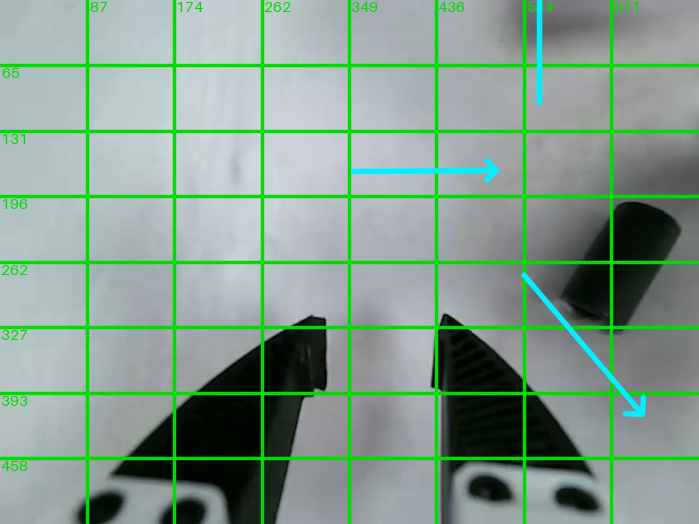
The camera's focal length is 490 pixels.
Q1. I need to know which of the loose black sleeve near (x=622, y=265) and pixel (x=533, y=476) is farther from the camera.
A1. The loose black sleeve near (x=622, y=265).

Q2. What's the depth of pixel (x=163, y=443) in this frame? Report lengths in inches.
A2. Approx. 3.3 in.

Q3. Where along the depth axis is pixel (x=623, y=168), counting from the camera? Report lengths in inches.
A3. Approx. 6.1 in.

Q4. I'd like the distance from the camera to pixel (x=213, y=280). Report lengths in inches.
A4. Approx. 6.9 in.

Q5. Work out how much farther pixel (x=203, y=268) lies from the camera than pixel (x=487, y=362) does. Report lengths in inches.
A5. Approx. 2.6 in.

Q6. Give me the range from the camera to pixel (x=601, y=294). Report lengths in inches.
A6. Approx. 5.2 in.

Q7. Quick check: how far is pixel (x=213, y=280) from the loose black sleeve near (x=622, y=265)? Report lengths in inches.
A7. Approx. 5.0 in.

